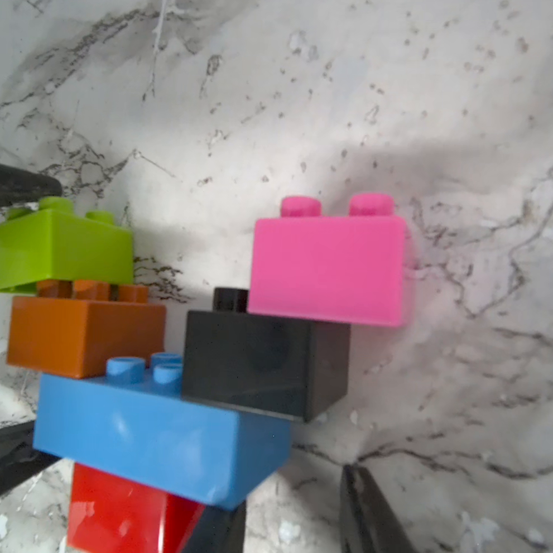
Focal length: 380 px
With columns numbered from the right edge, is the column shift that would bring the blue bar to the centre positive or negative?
negative
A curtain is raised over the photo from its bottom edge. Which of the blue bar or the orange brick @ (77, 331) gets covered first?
the blue bar
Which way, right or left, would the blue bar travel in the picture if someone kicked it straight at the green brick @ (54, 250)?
left
